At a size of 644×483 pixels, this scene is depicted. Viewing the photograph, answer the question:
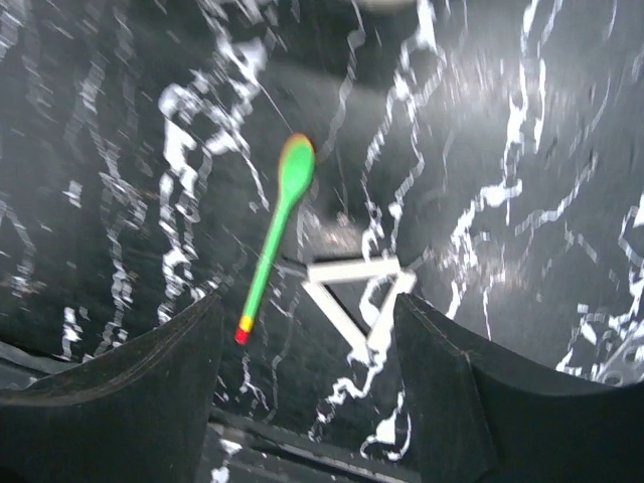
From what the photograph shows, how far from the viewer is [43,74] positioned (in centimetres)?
27.4

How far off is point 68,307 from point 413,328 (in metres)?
0.29

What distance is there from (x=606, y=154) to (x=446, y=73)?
0.318 feet

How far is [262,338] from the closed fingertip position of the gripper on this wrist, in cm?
15.9

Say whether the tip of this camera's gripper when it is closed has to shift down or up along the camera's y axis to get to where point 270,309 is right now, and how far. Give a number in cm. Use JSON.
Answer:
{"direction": "down", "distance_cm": 2.6}

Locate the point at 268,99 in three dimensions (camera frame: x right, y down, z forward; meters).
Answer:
(-0.032, -0.084, 0.257)

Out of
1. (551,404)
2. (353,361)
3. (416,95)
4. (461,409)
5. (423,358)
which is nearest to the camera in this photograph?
(551,404)

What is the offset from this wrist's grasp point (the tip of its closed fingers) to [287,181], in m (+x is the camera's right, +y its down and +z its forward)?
(-0.011, -0.054, 0.110)

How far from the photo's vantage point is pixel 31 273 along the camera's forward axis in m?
0.31

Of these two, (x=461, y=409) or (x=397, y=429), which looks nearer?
(x=461, y=409)

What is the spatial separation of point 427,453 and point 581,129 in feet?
0.67

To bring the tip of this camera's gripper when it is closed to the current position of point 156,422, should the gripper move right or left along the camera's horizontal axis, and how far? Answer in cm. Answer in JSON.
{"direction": "left", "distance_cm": 2.2}

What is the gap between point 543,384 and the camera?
6.7cm

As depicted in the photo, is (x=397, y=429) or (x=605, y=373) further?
(x=397, y=429)

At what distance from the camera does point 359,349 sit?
0.29 meters

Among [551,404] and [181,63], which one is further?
[181,63]

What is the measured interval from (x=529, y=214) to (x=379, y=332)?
113 millimetres

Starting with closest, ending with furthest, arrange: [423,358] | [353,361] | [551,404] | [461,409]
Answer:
1. [551,404]
2. [461,409]
3. [423,358]
4. [353,361]

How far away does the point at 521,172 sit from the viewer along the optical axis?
0.24 meters

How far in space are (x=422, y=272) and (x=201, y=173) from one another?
0.494 ft

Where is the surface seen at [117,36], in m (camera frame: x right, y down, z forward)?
(-0.124, -0.124, 0.261)

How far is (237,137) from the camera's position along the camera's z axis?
26.5cm

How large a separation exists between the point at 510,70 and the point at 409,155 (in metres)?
0.07

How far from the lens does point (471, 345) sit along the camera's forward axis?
95 millimetres

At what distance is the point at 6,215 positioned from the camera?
305 millimetres

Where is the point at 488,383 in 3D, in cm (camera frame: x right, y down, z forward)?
(2.7, 2.3, 7.1)

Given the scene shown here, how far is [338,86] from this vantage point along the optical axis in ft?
0.82
